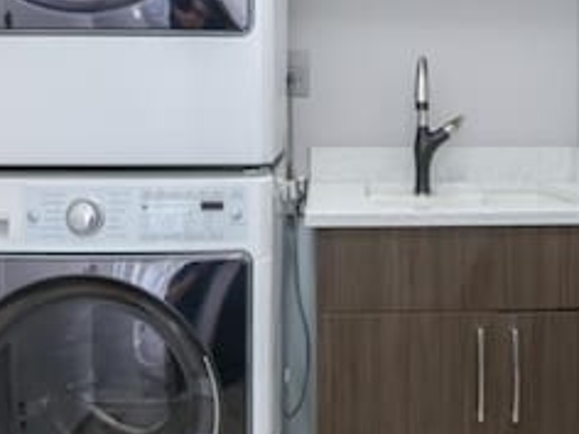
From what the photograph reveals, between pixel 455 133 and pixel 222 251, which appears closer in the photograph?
pixel 222 251

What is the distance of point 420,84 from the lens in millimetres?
2302

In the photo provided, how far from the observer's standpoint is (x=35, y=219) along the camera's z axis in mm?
1562

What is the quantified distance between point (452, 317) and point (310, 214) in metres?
0.38

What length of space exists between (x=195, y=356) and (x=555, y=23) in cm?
155

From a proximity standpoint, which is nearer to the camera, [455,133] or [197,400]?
[197,400]

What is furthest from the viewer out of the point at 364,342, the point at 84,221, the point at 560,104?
the point at 560,104

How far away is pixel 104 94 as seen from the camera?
1.54 m

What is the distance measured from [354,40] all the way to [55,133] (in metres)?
1.16

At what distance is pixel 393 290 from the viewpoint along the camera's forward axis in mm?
1797

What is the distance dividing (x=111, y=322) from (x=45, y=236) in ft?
0.65

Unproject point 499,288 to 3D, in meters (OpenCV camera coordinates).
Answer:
(0.46, 0.15, 1.77)

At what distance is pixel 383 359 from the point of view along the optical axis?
1813 mm

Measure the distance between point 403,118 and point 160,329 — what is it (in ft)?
3.90

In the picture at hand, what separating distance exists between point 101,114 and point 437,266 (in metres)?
0.76

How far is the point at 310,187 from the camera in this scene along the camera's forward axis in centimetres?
243

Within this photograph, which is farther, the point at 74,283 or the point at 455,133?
the point at 455,133

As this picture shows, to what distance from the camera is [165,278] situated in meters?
1.53

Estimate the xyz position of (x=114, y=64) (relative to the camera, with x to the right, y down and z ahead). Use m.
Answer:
(-0.31, -0.28, 1.53)

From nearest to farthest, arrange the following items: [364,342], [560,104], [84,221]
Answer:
1. [84,221]
2. [364,342]
3. [560,104]

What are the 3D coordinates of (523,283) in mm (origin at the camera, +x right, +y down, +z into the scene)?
(514, 145, 1770)

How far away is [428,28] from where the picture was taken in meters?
2.44

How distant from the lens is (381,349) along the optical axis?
5.95ft
